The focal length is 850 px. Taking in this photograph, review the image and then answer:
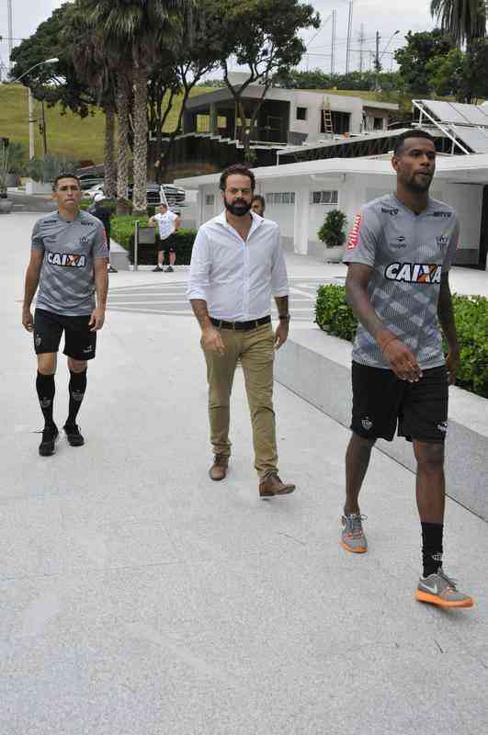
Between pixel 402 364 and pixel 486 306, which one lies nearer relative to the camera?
pixel 402 364

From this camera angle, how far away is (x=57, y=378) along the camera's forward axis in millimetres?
8586

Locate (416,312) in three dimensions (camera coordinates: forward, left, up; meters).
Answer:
(3.69, -0.75, 0.24)

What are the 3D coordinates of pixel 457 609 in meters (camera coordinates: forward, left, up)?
(3.58, -0.90, -1.02)

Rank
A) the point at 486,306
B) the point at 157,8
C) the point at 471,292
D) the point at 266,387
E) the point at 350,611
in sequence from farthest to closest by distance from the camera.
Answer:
the point at 157,8 > the point at 471,292 > the point at 486,306 > the point at 266,387 > the point at 350,611

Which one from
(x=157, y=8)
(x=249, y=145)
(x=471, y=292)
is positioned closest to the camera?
(x=471, y=292)

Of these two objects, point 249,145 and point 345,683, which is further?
point 249,145

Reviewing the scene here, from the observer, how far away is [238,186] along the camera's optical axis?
4773mm

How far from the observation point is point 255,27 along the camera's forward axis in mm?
41188

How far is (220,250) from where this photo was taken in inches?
191

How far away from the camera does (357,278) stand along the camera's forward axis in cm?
363

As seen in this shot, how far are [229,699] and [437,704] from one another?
2.29 feet

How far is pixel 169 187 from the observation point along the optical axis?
4559cm

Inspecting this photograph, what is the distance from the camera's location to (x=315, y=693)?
291cm

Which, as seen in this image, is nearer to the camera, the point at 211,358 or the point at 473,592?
the point at 473,592

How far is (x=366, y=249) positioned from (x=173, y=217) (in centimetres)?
1705

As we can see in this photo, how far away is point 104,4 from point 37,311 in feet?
84.9

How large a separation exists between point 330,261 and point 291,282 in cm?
768

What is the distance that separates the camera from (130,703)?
9.26 ft

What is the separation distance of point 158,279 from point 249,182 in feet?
45.6

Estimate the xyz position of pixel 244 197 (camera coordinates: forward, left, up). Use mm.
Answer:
(4770, -5, 953)

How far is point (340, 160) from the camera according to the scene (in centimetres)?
2609

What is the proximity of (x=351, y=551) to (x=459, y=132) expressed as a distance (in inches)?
980
